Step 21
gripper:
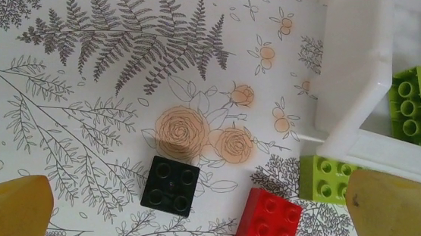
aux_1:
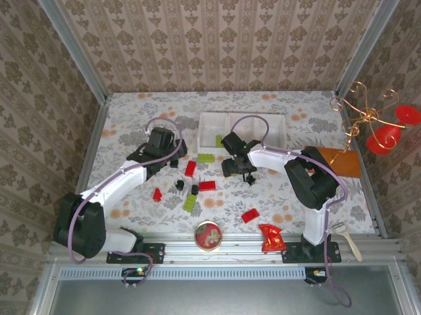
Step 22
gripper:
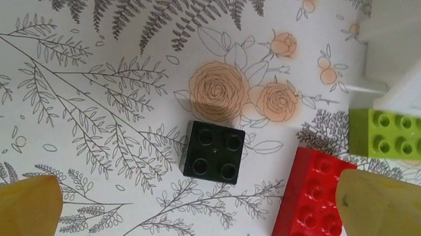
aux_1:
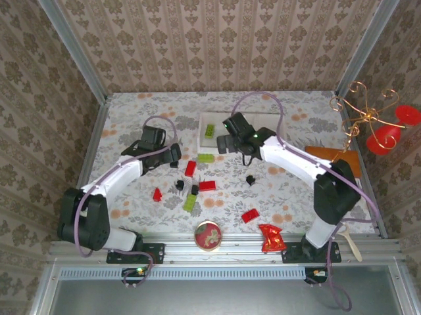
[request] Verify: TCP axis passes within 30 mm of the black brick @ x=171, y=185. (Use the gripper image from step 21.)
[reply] No.
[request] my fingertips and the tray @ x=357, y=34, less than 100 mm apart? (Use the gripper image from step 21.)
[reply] No.
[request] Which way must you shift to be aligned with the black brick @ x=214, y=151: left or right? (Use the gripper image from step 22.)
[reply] The black brick @ x=214, y=151 lies to the gripper's right.
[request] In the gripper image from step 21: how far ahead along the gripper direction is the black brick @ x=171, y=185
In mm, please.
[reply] The forward distance from the fingertips along the approach axis to the black brick @ x=171, y=185 is 69 mm.
